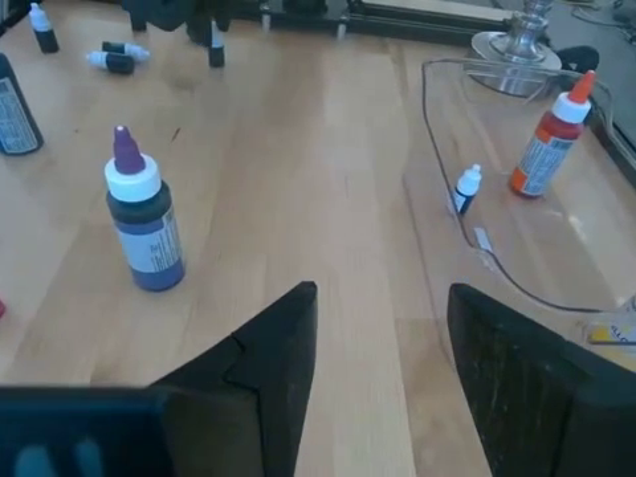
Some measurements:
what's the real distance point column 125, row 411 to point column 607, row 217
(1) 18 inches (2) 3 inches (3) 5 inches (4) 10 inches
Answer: (1)
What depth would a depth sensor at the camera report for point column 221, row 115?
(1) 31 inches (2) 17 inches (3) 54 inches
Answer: (2)
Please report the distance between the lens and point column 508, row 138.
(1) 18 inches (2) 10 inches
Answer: (1)
